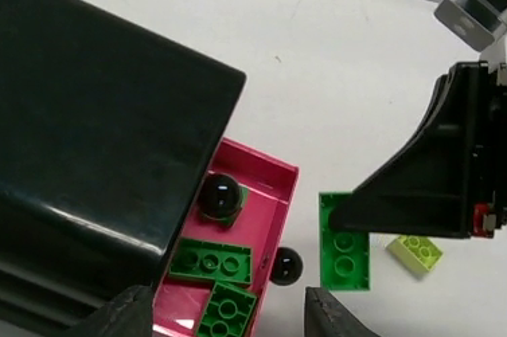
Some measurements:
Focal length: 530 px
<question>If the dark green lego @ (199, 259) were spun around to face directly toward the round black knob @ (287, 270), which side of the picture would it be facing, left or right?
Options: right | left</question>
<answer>right</answer>
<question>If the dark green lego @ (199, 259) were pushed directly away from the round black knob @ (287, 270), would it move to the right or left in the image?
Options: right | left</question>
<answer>left</answer>
